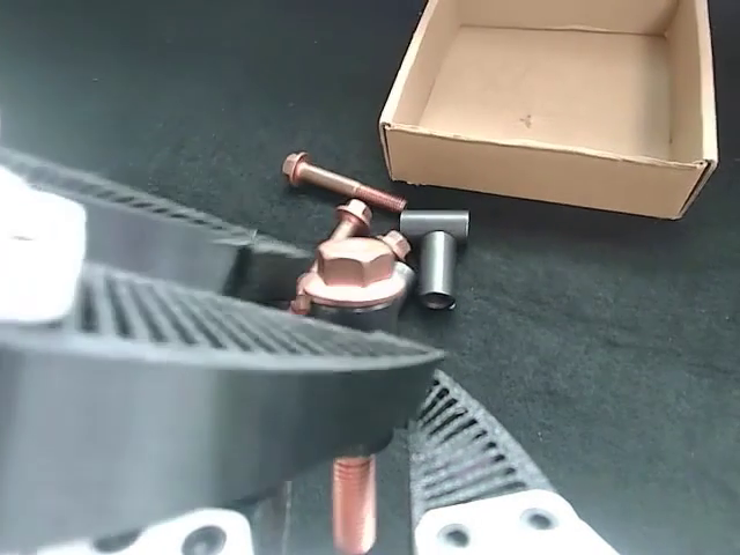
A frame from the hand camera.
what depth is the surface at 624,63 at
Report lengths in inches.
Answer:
13 in.
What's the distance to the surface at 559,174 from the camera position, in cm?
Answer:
26 cm.
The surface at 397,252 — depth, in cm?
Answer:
26 cm.
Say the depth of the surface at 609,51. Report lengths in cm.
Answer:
34 cm.
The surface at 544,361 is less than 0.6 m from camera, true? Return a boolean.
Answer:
True
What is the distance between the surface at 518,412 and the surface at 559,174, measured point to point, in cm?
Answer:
12 cm.
